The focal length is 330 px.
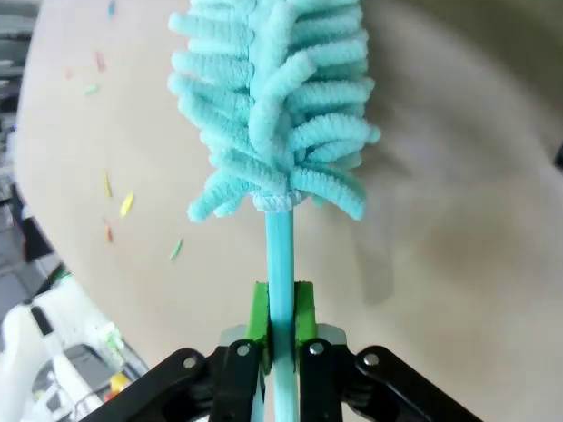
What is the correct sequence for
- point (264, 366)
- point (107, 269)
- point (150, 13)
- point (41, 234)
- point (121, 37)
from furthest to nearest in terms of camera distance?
point (41, 234) > point (107, 269) > point (121, 37) > point (150, 13) > point (264, 366)

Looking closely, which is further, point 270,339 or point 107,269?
point 107,269

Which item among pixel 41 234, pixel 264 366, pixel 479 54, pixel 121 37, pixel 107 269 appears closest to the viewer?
pixel 264 366

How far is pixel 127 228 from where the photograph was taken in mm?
300

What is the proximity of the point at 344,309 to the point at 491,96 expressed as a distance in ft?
0.521

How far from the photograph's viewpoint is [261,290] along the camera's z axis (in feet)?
0.437

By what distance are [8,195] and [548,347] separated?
288.0 cm

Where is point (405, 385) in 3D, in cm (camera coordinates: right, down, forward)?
(3.5, 4.9, 8.0)

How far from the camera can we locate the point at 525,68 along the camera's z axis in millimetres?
125

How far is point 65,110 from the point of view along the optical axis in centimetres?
31.6

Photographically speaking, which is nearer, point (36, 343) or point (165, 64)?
point (165, 64)

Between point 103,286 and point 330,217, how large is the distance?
0.306 m

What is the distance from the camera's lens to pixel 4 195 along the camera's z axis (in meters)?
1.897

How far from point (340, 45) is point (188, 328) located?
0.916 feet

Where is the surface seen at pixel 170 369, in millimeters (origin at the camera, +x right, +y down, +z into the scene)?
(-34, 49, 89)

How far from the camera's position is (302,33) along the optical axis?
0.323 feet

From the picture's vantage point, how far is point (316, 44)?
101mm

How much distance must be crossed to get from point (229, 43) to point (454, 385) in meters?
0.239

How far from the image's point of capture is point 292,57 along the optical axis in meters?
0.092

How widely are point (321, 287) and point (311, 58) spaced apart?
6.20 inches

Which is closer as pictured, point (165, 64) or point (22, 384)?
point (165, 64)

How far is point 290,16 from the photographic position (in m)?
0.093

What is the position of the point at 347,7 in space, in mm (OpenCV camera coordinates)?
(24, -74, 102)
